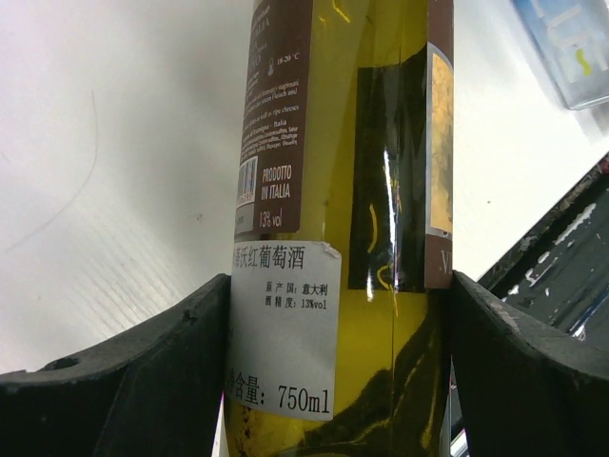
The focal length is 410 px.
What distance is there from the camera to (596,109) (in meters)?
0.286

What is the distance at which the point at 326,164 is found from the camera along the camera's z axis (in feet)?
0.361

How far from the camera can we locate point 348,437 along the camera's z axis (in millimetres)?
97

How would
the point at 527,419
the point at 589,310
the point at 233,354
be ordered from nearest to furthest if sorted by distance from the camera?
1. the point at 527,419
2. the point at 233,354
3. the point at 589,310

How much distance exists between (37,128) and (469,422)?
22.7cm

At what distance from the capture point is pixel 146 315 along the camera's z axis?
224 mm

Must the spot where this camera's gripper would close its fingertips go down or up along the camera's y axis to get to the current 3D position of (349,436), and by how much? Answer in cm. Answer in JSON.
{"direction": "down", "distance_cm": 3.1}

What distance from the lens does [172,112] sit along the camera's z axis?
0.736 feet

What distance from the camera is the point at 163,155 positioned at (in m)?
0.224

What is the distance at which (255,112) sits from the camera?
128 mm

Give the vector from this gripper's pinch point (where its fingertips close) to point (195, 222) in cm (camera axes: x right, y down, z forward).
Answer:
(-7.2, -2.2, 7.9)

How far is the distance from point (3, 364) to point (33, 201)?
79 mm

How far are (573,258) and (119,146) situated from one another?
0.999ft

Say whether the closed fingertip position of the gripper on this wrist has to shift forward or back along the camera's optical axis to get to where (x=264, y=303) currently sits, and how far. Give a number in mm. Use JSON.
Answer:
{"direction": "back", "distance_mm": 37}

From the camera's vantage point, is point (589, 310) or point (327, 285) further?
point (589, 310)

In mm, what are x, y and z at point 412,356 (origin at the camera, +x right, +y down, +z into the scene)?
(28, 33, 102)

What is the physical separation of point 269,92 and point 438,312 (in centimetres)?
8.0

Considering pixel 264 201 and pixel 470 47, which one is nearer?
pixel 264 201

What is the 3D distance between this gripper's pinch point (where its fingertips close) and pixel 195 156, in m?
0.121

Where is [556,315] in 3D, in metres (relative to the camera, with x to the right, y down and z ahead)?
(0.182, 0.063, 0.278)

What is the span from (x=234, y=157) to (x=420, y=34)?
0.136m

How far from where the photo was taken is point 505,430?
0.086 meters

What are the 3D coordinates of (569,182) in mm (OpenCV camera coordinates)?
(195, -34, 282)

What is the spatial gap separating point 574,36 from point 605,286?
0.592 feet

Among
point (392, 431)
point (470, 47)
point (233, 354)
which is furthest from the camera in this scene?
point (470, 47)

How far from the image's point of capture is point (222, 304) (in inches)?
4.94

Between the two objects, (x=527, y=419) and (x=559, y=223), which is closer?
(x=527, y=419)
